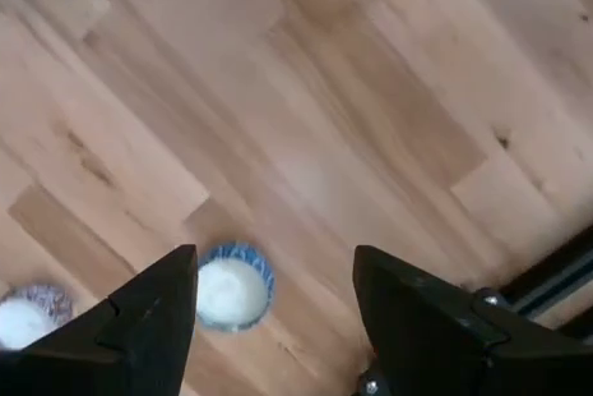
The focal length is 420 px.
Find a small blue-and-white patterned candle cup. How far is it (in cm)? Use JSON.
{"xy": [237, 279], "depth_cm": 29.9}
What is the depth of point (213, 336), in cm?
35.2
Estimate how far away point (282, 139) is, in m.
0.308
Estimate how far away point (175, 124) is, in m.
0.310
